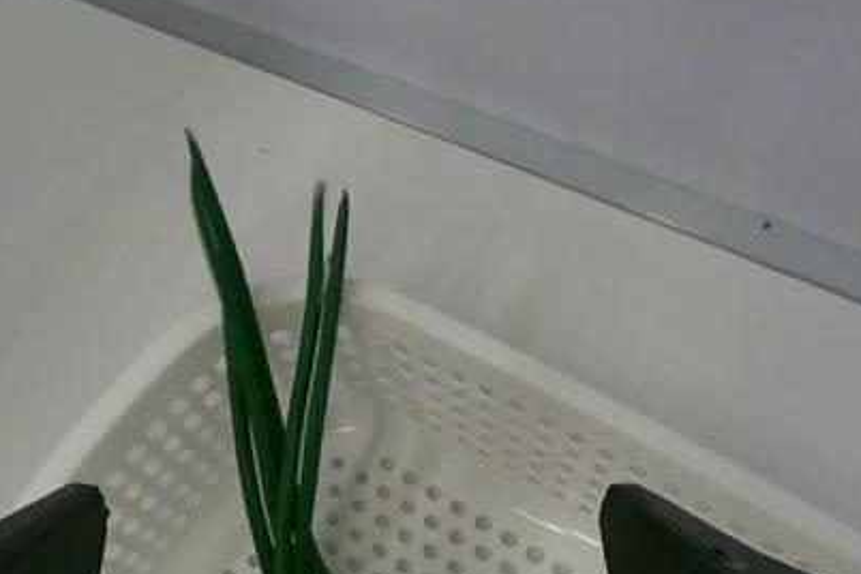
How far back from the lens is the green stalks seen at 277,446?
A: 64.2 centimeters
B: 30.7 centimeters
B
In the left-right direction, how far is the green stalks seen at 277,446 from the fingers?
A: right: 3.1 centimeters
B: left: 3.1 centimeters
B
